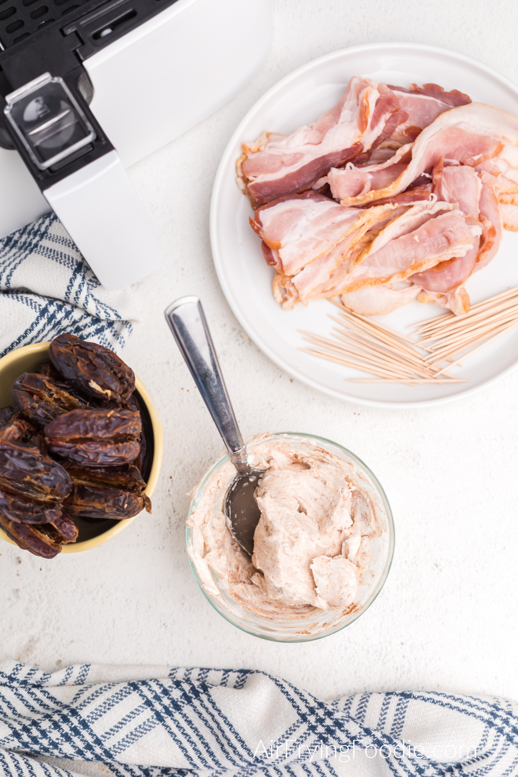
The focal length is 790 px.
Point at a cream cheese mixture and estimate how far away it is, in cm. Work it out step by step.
Position in the image: (289, 533)
Edges: (204, 587), (367, 483)
Span in pixels = √((367 − 204)² + (587 − 483)²) = 193 px
Actual span ≈ 10.9 cm
Distance from the camera = focal length × actual span ÷ span in pixels = 790 × 10.9 ÷ 193 = 44.6 cm
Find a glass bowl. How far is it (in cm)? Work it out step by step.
Position in the image: (319, 617)
Edges: (254, 636), (367, 468)
Span in pixels = √((367 − 254)² + (636 − 468)²) = 202 px
Actual span ≈ 11.4 cm
Distance from the camera = focal length × actual span ÷ span in pixels = 790 × 11.4 ÷ 202 = 44.6 cm
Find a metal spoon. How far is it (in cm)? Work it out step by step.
Position in the image: (221, 413)
Edges: (181, 297), (251, 553)
Span in pixels = √((251 − 181)² + (553 − 297)²) = 265 px
Actual span ≈ 12.9 cm
Distance from the camera = focal length × actual span ÷ span in pixels = 790 × 12.9 ÷ 265 = 38.5 cm
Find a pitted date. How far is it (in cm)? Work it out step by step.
Position in the image: (96, 437)
Edges: (45, 437), (138, 437)
Span in pixels = 138 − 45 = 93 px
Actual span ≈ 4.4 cm
Distance from the camera = focal length × actual span ÷ span in pixels = 790 × 4.4 ÷ 93 = 37.4 cm
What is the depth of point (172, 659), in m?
0.474
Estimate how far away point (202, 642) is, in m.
0.475
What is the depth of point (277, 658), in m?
0.477
